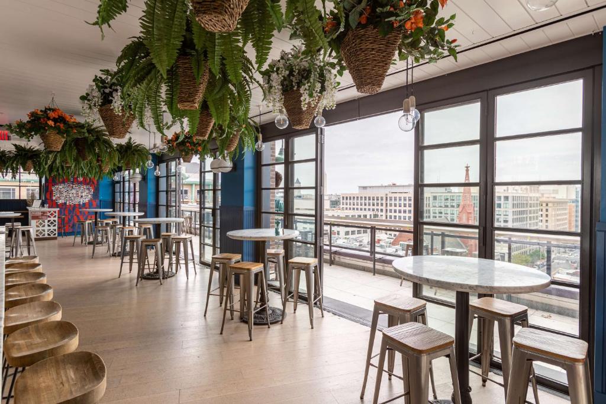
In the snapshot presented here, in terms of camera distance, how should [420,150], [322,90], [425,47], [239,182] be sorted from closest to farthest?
[425,47] < [322,90] < [420,150] < [239,182]

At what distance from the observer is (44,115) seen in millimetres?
3129

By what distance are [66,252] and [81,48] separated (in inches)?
267

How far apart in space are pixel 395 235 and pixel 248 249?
257 cm

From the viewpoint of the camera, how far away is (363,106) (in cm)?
372

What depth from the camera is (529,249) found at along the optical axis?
260 cm

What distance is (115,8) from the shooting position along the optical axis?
0.97m

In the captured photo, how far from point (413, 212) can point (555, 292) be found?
1.26m

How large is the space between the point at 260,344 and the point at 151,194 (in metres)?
6.71

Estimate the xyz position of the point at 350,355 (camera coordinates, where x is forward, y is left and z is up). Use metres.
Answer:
(2.85, -0.40, -1.31)

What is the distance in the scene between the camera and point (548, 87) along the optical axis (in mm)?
2496

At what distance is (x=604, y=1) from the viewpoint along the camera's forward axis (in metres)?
1.91

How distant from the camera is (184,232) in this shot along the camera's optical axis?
9000 mm

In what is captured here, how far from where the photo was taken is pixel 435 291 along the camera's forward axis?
3.17 metres

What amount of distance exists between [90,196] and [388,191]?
996cm

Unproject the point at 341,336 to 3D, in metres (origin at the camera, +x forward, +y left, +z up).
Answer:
(3.23, -0.38, -1.31)

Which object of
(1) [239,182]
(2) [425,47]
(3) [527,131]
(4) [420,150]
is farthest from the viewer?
(1) [239,182]

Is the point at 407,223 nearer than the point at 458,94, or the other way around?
the point at 458,94

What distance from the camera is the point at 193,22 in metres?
1.04

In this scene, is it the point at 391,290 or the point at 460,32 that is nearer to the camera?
the point at 460,32

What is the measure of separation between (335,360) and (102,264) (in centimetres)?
567

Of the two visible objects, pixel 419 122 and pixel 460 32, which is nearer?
pixel 460 32

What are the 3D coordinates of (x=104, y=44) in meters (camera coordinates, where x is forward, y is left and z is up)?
(2.50, 1.50, 1.19)
